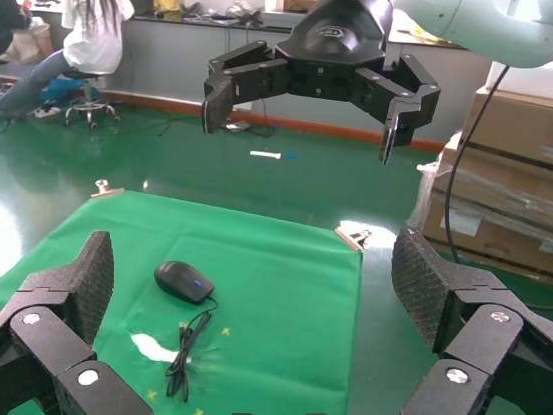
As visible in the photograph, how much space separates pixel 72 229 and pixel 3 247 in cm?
160.5

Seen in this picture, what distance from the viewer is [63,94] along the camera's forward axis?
11.795 feet

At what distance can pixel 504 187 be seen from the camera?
1920 mm

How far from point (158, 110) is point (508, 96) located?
115.92 inches

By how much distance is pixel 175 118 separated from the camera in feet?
12.445

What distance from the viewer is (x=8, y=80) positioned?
3.811 meters

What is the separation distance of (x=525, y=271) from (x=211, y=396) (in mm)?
1961

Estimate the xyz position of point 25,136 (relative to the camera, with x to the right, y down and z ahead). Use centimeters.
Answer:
(-196.7, -56.0, 321.3)

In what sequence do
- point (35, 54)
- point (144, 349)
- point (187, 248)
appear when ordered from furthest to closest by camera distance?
point (35, 54), point (187, 248), point (144, 349)

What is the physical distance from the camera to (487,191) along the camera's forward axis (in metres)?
1.950

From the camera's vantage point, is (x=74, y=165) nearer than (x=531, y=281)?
No

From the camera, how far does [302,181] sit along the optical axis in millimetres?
3004

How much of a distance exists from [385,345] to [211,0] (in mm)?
3012

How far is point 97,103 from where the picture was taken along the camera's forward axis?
3565mm

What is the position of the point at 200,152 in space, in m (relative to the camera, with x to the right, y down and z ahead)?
(-0.583, -0.416, 3.264)

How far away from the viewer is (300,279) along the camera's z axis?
763 millimetres

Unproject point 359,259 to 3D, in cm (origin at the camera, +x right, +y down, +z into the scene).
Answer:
(15.1, 9.7, 82.8)

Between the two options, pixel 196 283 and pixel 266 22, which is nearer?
pixel 196 283

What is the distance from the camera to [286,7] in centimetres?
355.9

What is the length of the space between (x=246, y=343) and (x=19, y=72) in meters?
4.155

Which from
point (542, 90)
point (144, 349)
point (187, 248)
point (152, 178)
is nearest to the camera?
point (144, 349)

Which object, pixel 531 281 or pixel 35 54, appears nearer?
pixel 531 281

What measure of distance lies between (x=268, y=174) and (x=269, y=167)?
0.390 feet
